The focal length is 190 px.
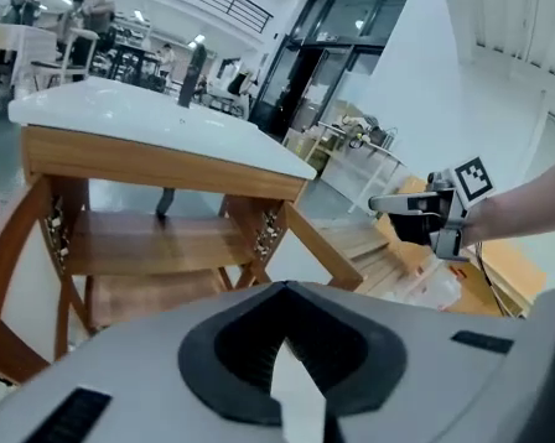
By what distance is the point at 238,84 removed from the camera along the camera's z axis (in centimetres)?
390.1

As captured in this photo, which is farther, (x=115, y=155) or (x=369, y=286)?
(x=369, y=286)

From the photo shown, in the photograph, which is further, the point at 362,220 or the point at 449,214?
the point at 362,220

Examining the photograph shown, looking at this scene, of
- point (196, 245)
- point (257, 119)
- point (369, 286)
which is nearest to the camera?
point (196, 245)

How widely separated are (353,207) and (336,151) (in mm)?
884

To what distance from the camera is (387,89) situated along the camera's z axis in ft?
6.509

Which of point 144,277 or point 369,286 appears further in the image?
point 369,286

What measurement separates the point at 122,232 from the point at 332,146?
2.586 meters

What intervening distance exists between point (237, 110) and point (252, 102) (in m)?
0.431

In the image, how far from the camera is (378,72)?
79.70 inches

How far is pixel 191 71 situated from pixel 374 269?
183.4 cm

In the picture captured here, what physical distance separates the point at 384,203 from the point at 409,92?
273.6cm

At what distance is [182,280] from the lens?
2.460 feet

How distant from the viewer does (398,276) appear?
1.667 m

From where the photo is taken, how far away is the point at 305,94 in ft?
11.080

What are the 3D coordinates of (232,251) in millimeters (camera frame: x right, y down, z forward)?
(-151, 104, 626)

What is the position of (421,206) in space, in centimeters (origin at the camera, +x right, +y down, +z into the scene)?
(21.4, -1.7, 23.7)

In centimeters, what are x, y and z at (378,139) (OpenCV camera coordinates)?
(102.0, -80.4, 161.8)

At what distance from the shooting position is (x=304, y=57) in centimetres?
331.9

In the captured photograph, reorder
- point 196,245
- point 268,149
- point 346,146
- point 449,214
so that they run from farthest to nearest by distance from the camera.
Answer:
point 346,146 > point 196,245 > point 268,149 > point 449,214

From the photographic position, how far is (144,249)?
46.7cm

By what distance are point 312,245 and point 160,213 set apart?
19.83 inches

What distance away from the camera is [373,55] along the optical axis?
2338mm
